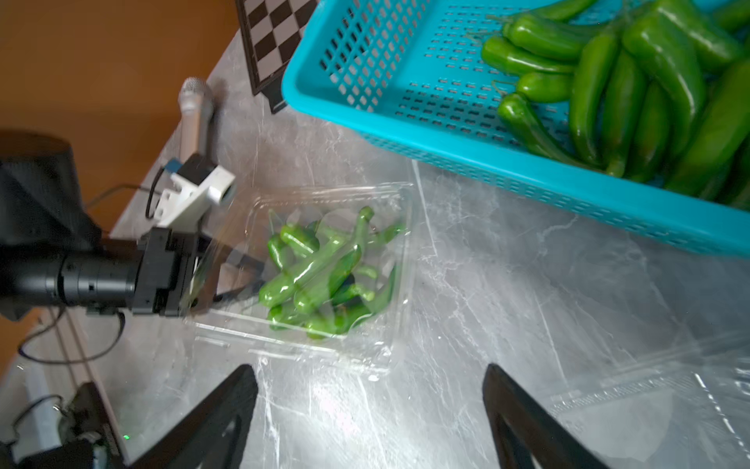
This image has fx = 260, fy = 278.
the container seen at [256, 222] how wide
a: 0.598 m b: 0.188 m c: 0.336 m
b
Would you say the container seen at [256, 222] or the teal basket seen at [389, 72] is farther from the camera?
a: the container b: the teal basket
a
